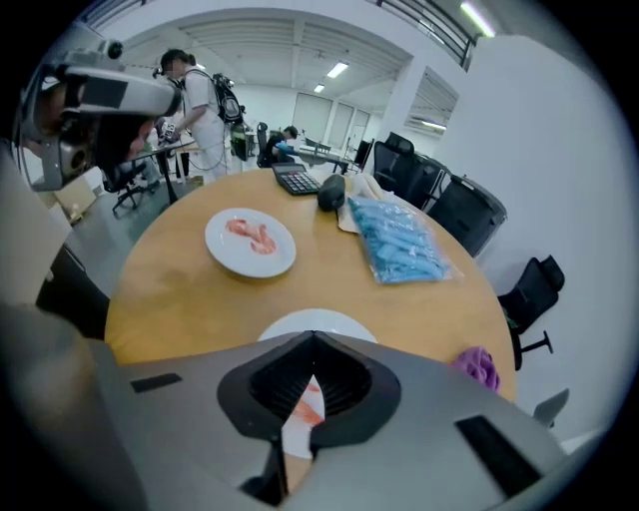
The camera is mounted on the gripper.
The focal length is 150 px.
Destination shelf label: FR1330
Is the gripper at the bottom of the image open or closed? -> Slightly open
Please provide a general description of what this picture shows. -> The picture shows a wide-angle view from a gripper over a round wooden-coloured table holding white plates, a calculator and a clear bag of blue items, in a bright office-like room with chairs and people in the background.
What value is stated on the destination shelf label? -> FR1330
If you stretched a string from the surface at (356, 264) straight to the surface at (405, 166), how long would it be? (in cm) -> 172.2
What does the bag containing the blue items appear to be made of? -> The bag appears to be made of clear plastic.
Which would the camera see as farther away: the small round white plate at pixel (312, 322) or the surface at (347, 165)? -> surface at (347, 165)
